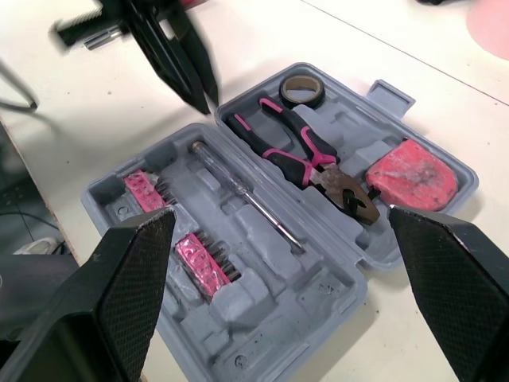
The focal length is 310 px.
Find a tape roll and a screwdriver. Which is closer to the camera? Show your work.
Tape roll: at (294, 83), depth ≈ 31.3 cm
Screwdriver: at (200, 149), depth ≈ 27.0 cm
Compare the depths: 27.0 < 31.3
Answer: screwdriver
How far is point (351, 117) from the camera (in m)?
0.285
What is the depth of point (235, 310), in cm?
19.5
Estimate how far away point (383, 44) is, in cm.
35.9
